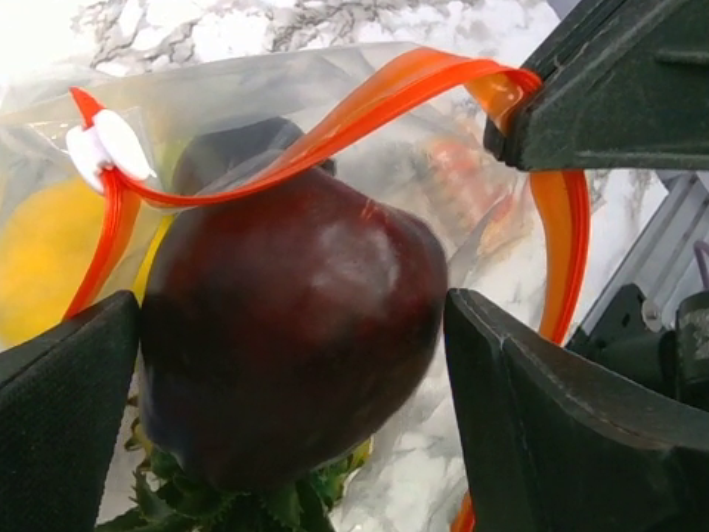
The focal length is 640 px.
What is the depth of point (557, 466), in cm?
8.2
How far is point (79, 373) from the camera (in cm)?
11.1
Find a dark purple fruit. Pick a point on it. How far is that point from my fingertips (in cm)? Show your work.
Where the fingertips would meet: at (290, 303), depth ≈ 14.9 cm
Dark purple fruit: at (296, 285), depth ≈ 12.7 cm
Forward = object depth - fingertip depth = 12.7 - 14.9 = -2.2 cm
Right of the fingertips ≈ 0.2 cm
Down from the fingertips ≈ -0.6 cm
Distance = √(forward² + right² + down²) = √((-2.2)² + 0.2² + (-0.6)²) = 2.3 cm
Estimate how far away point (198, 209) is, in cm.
13.8
